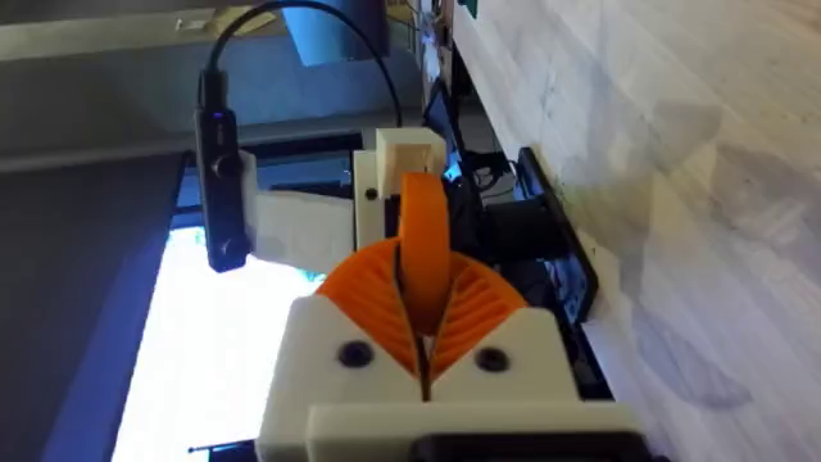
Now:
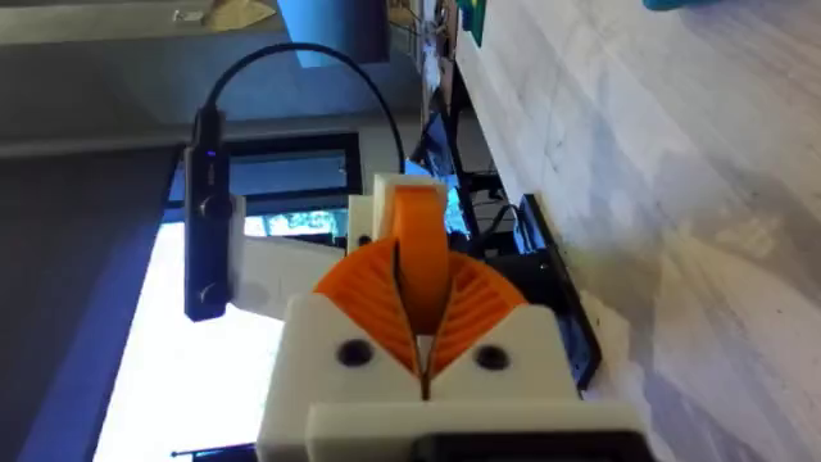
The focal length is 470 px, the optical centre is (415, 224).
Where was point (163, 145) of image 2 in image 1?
[170, 153]
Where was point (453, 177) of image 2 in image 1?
[455, 152]
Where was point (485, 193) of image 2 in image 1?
[488, 172]
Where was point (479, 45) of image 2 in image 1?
[474, 16]
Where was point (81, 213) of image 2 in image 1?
[93, 220]
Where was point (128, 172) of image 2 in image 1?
[137, 179]
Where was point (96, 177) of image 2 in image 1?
[106, 185]
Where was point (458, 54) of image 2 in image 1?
[455, 32]
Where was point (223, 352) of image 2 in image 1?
[236, 350]
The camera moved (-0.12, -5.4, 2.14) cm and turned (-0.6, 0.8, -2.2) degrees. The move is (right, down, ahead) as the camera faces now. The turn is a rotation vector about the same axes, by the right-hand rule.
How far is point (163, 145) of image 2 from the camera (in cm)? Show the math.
In image 1: (170, 153)
Lens distortion: small
With the camera's turn undone = (170, 153) rotated by (0.6, -0.8, 2.2) degrees = (164, 138)
Disparity in y = 138 - 145 = -7 px, too small to triangulate
Depth ~ 280.6 cm
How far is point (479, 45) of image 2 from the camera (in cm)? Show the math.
In image 1: (474, 16)
Lens distortion: small
With the camera's turn undone = (474, 16) rotated by (0.6, -0.8, 2.2) degrees = (476, 13)
Disparity in y = 13 - 45 = -32 px
Pixels from centre = 13 - 224 = -211 px
Depth = (focal length * move down - pixels from centre * move ahead) / disparity = (470 * (-5.4) - (-211) * 2.14) / (-32) = (-2538 - (-451.54)) / (-32) = -2086.46 / (-32) = 65.2 cm
